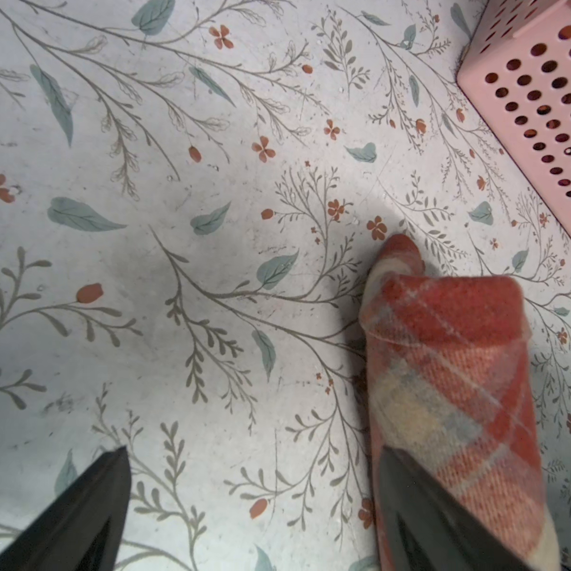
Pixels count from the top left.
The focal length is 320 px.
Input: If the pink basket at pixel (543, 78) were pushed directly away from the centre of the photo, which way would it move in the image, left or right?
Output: Right
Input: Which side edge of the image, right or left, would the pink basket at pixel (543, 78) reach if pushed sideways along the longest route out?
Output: Left
